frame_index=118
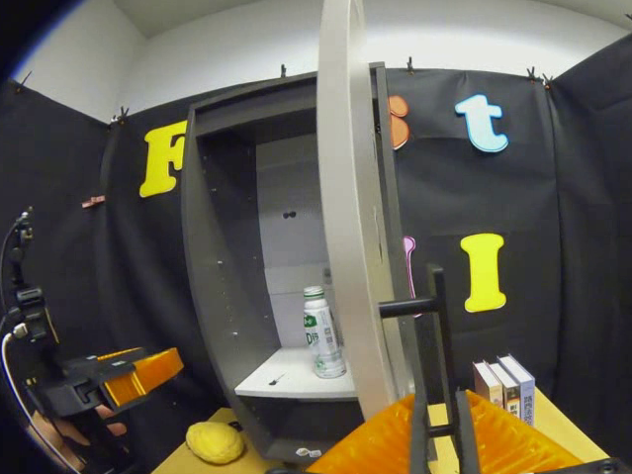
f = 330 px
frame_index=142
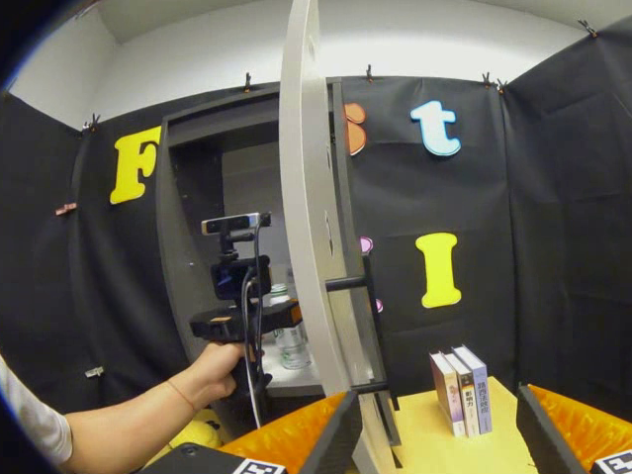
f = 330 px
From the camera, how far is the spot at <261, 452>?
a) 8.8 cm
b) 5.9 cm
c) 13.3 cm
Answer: a) 8.8 cm
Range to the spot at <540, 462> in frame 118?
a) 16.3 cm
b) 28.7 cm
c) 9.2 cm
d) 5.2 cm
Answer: d) 5.2 cm
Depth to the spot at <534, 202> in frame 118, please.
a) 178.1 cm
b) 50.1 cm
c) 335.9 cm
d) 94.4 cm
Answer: d) 94.4 cm
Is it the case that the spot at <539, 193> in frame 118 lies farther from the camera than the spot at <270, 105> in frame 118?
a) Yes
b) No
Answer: a) Yes
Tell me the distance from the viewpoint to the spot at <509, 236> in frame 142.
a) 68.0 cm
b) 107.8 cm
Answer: b) 107.8 cm
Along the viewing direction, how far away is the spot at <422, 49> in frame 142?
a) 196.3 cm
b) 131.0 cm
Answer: b) 131.0 cm
